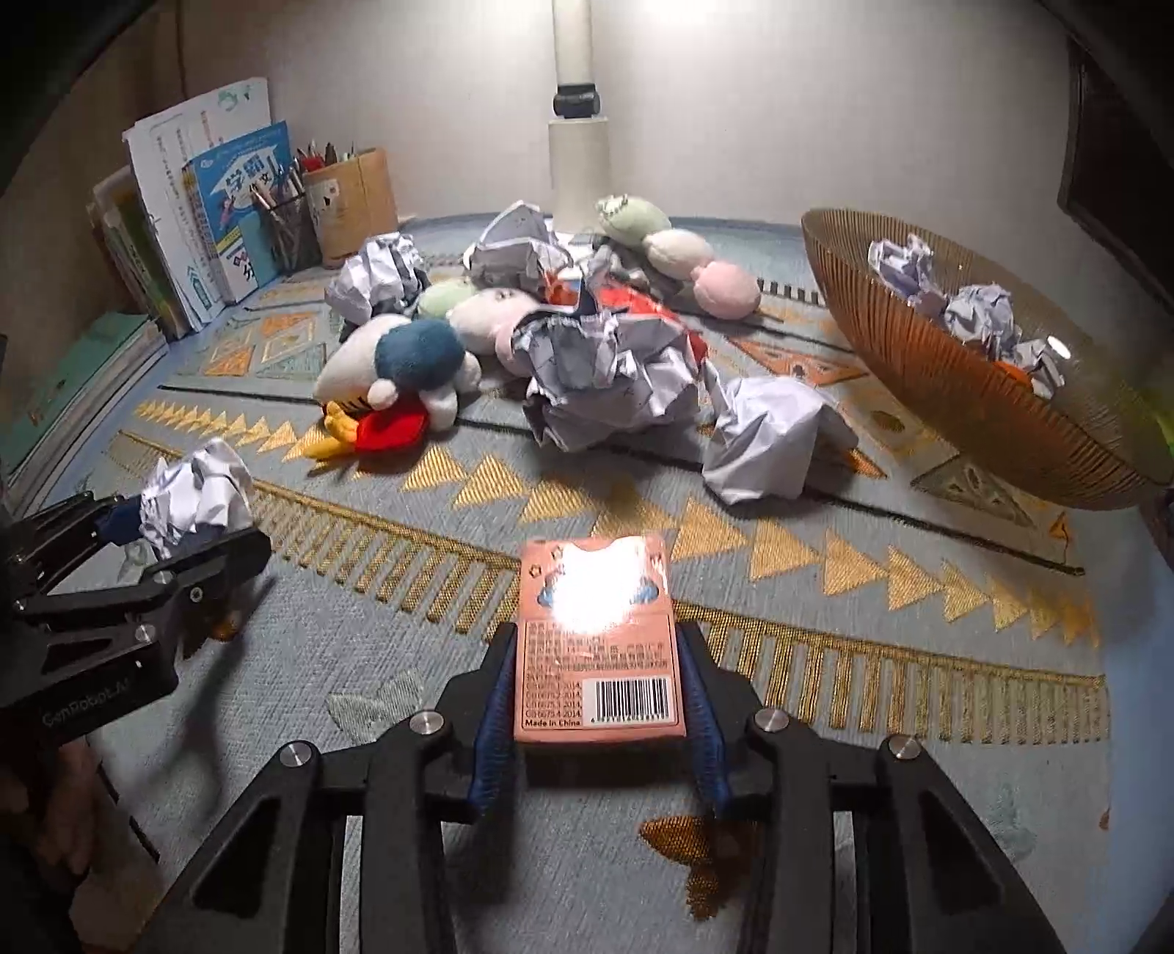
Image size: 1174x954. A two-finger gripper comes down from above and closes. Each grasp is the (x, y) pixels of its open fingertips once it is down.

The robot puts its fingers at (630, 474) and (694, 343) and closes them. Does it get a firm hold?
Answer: Yes

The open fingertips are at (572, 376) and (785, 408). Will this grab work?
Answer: No

